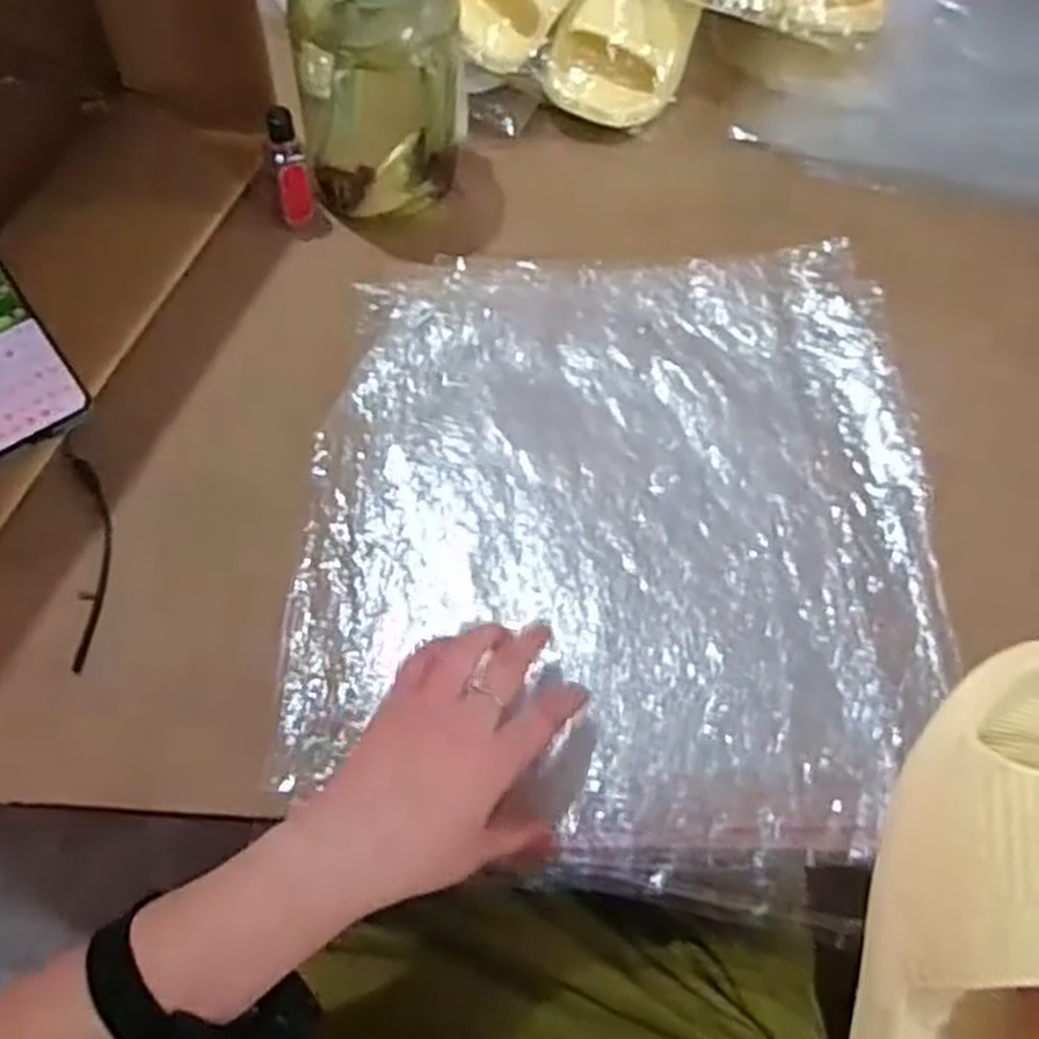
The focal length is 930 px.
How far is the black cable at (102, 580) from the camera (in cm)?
56.5
